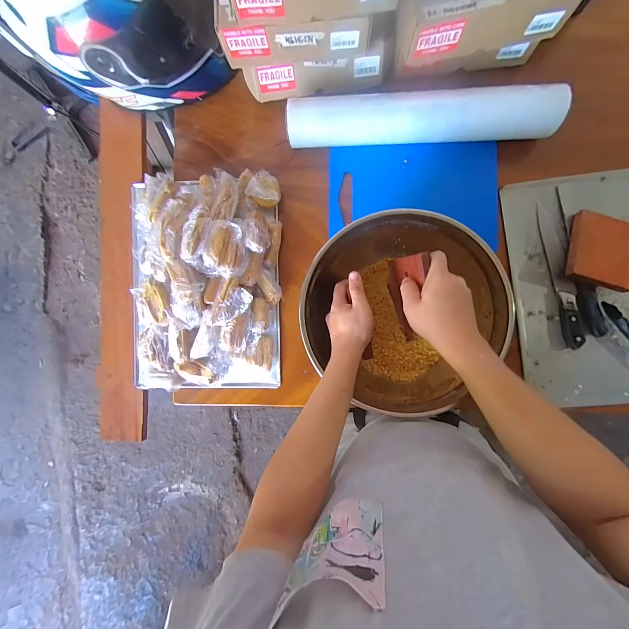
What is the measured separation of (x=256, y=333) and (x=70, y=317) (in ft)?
4.811

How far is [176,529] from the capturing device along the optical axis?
1.323m

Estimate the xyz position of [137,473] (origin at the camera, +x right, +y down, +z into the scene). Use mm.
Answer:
(-851, 764, 1350)

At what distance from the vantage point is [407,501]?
274 millimetres

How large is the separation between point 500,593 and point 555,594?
33mm

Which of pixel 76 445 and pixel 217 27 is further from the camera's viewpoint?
pixel 76 445

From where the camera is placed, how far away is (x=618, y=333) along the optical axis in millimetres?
543

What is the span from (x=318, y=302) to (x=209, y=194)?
33.8cm

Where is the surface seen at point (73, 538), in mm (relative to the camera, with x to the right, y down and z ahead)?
(-1168, 1087, 1362)

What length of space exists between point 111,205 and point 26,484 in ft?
5.694

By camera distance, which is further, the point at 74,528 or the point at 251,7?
the point at 74,528

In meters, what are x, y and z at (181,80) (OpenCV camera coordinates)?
(-0.261, -0.458, 0.549)

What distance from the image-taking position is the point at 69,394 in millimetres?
1403

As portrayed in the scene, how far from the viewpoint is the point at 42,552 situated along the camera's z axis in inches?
58.82

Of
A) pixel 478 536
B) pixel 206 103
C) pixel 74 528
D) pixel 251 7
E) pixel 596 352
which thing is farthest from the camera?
pixel 74 528

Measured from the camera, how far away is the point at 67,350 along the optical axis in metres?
1.428

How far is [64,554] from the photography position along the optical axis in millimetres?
1470

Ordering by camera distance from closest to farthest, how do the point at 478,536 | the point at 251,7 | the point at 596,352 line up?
the point at 478,536
the point at 251,7
the point at 596,352

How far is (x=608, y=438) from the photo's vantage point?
1.148 m

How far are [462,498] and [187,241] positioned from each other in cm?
51.0

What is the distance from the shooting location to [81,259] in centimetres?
148.7

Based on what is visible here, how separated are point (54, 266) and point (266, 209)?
1564 millimetres
